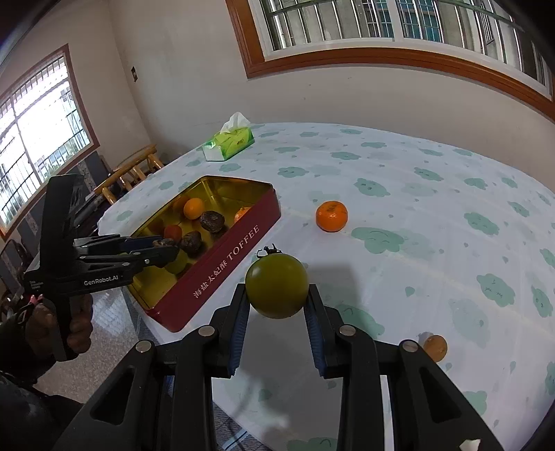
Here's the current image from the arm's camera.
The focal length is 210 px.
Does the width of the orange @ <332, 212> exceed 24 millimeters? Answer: yes
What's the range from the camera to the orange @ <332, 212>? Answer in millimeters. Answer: 257
